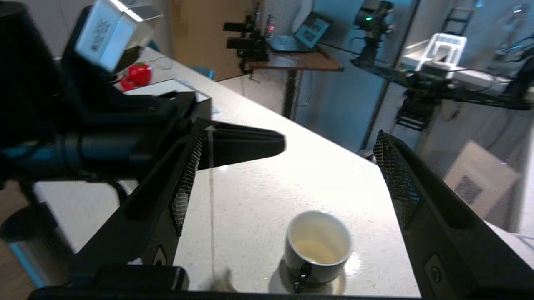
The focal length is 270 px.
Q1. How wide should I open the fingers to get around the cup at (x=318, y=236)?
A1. 9.5 centimeters.

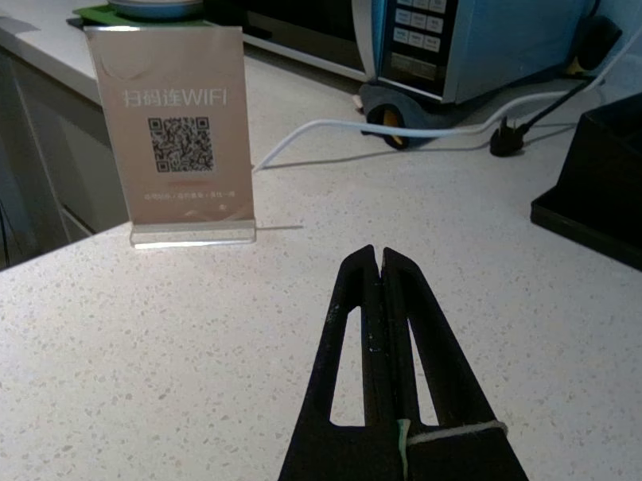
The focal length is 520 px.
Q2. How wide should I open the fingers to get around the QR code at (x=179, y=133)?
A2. 4.3 centimeters.

